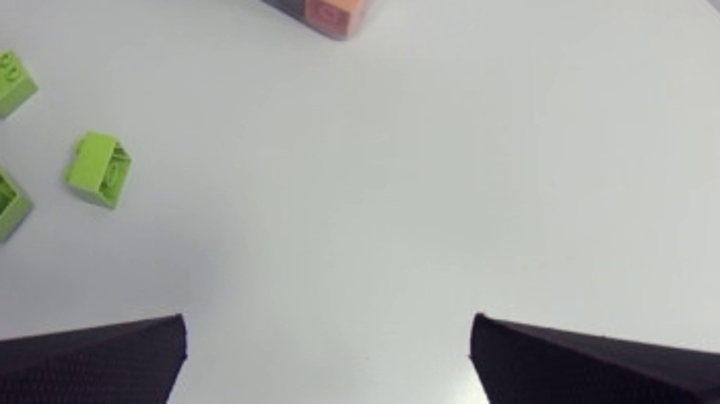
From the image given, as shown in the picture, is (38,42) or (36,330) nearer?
(36,330)

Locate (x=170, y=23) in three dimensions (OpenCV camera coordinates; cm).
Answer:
(-12.4, -11.9, 27.7)

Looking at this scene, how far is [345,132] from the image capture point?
10.82 inches

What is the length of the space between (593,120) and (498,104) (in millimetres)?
82

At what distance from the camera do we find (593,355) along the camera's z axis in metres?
0.068

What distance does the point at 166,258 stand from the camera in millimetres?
235

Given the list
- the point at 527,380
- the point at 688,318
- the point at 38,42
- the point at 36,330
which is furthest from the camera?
the point at 688,318

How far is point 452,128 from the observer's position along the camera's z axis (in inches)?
11.38

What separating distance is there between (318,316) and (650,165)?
0.902ft

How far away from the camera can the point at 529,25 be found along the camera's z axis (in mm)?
332

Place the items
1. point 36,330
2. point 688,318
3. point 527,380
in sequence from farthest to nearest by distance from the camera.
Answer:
1. point 688,318
2. point 36,330
3. point 527,380

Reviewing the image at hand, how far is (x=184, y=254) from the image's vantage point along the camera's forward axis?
0.237m

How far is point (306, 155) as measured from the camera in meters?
0.266

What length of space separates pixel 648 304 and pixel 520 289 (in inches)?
4.37

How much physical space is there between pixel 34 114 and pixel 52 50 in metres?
0.050

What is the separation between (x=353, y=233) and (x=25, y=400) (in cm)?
21.2

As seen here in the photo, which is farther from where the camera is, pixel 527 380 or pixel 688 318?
pixel 688 318

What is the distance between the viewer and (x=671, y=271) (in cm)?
29.3

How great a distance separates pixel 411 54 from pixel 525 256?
5.88 inches

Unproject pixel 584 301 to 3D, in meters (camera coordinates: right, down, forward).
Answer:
(0.144, 0.063, 0.272)

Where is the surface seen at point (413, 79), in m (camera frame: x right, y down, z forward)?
(0.035, -0.079, 0.295)

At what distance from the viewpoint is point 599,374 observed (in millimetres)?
65

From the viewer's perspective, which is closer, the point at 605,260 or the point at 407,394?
the point at 407,394
